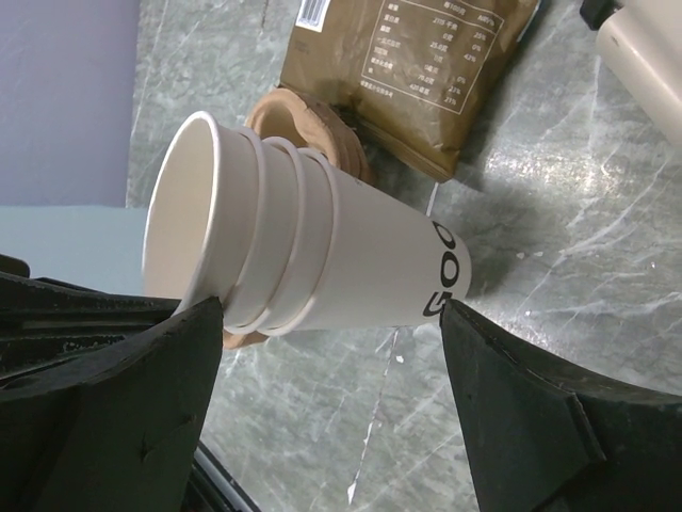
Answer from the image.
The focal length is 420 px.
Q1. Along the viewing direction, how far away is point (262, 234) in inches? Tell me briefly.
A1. 5.6 inches.

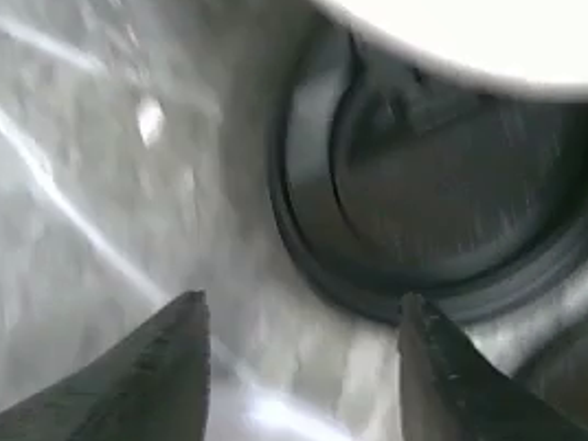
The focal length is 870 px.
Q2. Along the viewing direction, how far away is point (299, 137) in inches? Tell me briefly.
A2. 7.4 inches.

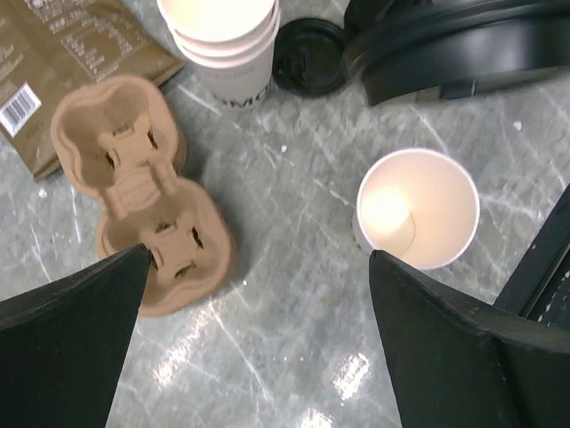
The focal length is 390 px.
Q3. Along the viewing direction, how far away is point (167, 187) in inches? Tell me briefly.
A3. 13.1 inches.

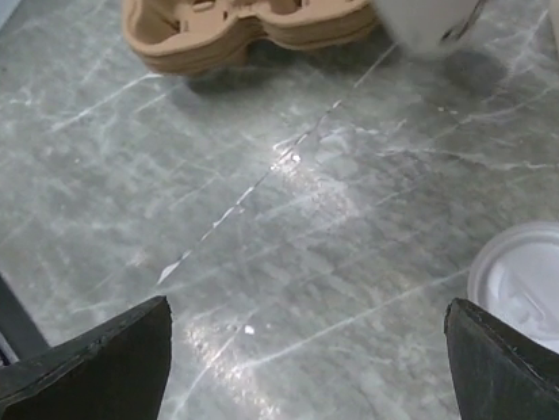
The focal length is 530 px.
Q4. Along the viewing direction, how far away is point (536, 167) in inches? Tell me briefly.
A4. 14.9 inches.

